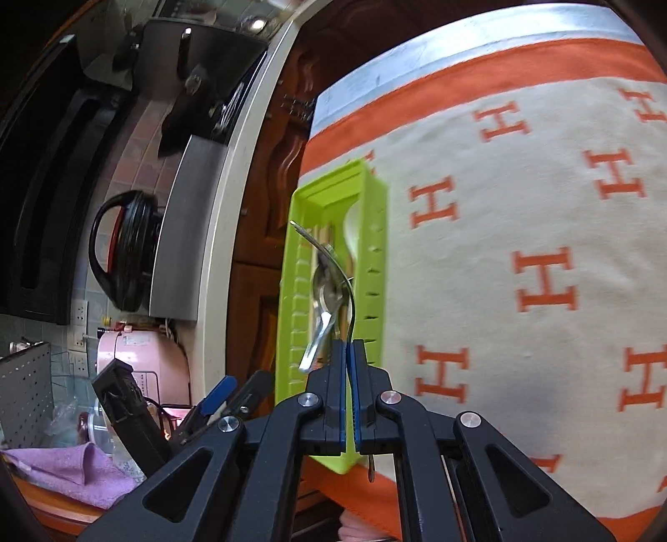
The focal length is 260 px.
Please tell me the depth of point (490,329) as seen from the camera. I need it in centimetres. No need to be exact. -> Roughly 17 centimetres from the viewpoint.
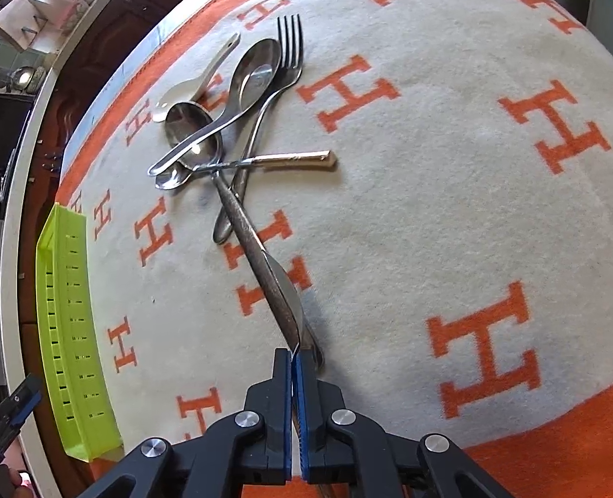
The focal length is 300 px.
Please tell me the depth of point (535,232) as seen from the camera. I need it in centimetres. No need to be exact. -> Roughly 10 centimetres from the viewpoint.
